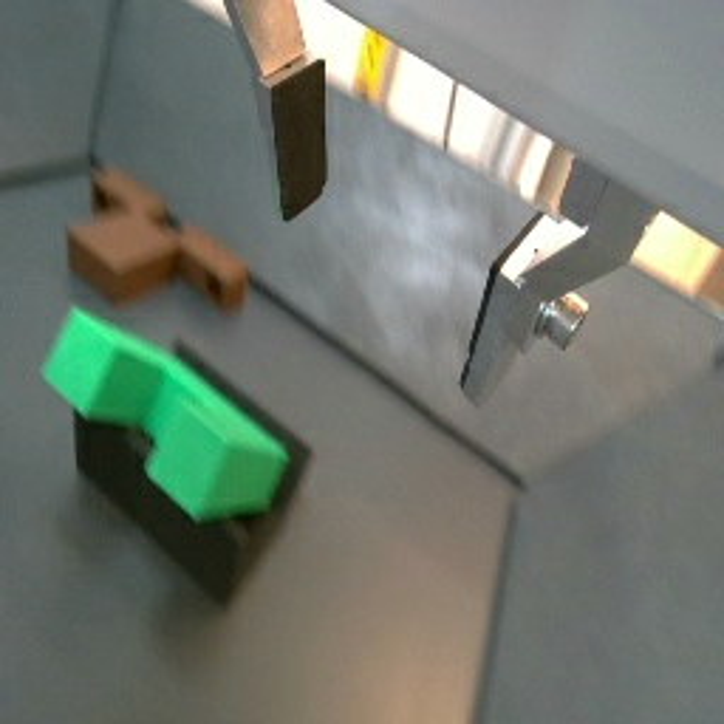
how far away is the spot at (179, 173) from the camera in this shot
Tell me briefly.
About 50.3 centimeters from the camera.
how far away is the spot at (702, 383) from the camera in this shot
Tell me briefly.
About 39.4 centimeters from the camera.
how far away is the spot at (162, 550) from the camera in this shot
Tell me briefly.
About 26.1 centimeters from the camera.
how far away is the spot at (97, 496) from the camera in this shot
Tell me briefly.
About 26.9 centimeters from the camera.
how far away is the spot at (691, 485) from the camera in this shot
Tell me briefly.
About 31.6 centimeters from the camera.
how far away is the spot at (29, 600) from the camera in this shot
Tell me briefly.
About 22.2 centimeters from the camera.
